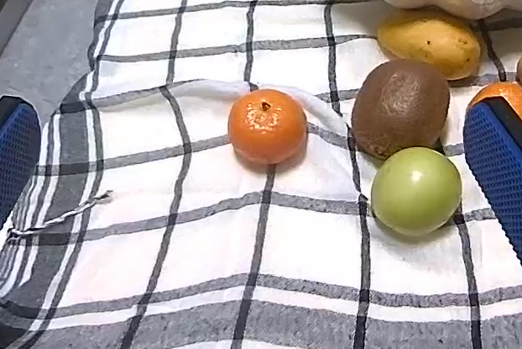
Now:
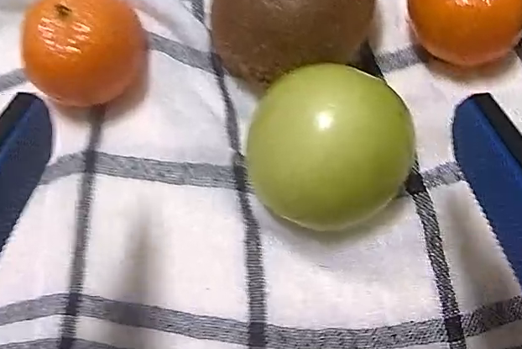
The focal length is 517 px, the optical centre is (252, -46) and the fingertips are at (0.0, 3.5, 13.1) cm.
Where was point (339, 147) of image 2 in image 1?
[423, 191]
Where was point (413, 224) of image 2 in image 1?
[455, 240]
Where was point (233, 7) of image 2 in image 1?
[369, 114]
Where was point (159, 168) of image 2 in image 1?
[311, 202]
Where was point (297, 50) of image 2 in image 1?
[403, 139]
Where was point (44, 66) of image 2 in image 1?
[248, 138]
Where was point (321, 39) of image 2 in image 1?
[416, 134]
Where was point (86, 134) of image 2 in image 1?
[264, 181]
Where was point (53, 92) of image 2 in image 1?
[249, 154]
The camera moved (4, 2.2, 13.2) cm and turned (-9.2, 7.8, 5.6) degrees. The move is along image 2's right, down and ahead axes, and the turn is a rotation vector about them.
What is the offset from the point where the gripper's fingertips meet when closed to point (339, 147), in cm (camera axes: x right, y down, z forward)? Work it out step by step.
In image 1: (423, 191)
Lens distortion: too large to triangulate
Depth by eye ~ 12.2 cm
Right of the camera ~ 2.2 cm
Down from the camera ~ 4.8 cm
Offset = (right, down, depth) - fingertips = (2.2, 4.8, 12.2) - (0.0, 3.5, 13.1) = (2.2, 1.3, -0.9) cm
Would closing now pinch that exact spot? maybe
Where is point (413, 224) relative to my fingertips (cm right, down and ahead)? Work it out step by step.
In image 1: (455, 240)
Lens distortion: too large to triangulate
Depth by eye ~ 14.1 cm
Right of the camera ~ 5.1 cm
Down from the camera ~ 8.5 cm
Offset = (right, down, depth) - fingertips = (5.1, 8.5, 14.1) - (0.0, 3.5, 13.1) = (5.1, 5.0, 1.0) cm
Would closing now pinch that exact spot? no
